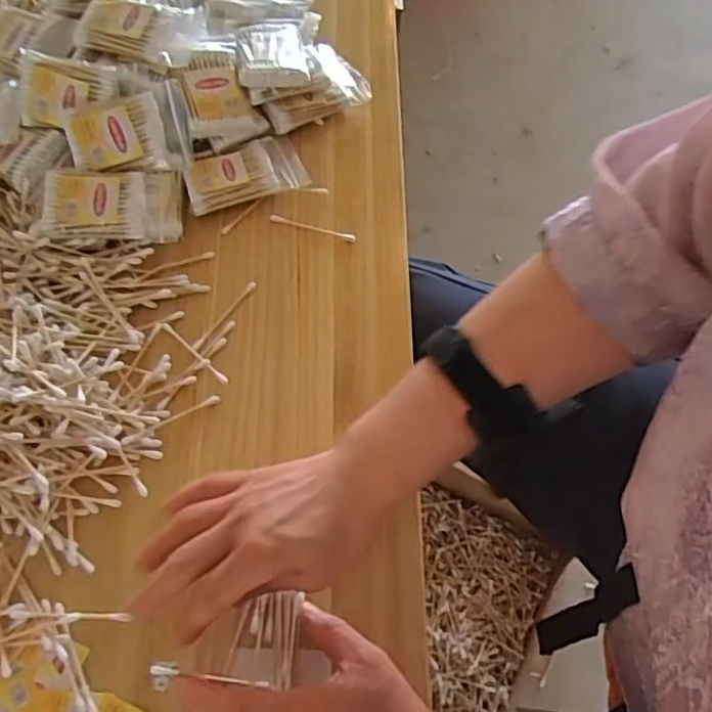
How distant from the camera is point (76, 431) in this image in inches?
17.49

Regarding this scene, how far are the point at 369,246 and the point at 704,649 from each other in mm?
384

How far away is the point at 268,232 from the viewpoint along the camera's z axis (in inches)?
21.61

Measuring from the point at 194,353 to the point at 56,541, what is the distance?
15.5 cm

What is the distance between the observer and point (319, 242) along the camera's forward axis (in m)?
0.545

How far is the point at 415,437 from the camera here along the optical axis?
0.367 m

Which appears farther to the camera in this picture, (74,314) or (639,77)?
(639,77)

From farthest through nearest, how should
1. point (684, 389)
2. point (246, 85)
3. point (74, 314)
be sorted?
point (246, 85) > point (74, 314) > point (684, 389)

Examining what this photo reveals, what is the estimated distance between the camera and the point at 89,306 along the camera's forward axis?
1.634ft

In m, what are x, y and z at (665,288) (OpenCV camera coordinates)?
(0.143, -0.031, 0.311)

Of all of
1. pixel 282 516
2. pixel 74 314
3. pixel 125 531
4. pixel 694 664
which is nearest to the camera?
pixel 694 664

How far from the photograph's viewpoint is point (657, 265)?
1.008ft

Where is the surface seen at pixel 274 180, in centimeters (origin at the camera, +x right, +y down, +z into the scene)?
(-6.6, -14.2, 54.6)

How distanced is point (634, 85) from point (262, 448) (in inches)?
46.04

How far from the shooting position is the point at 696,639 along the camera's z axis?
250 millimetres

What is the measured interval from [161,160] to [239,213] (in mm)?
73

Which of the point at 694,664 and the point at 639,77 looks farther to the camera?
the point at 639,77

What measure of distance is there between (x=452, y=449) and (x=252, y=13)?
440mm

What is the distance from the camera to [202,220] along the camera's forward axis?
544 millimetres

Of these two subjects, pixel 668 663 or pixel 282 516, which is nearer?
pixel 668 663

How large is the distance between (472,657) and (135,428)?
580mm

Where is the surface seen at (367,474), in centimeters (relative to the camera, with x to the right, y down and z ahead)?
(0.7, 6.5, 37.2)

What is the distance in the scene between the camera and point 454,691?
82.0 centimetres
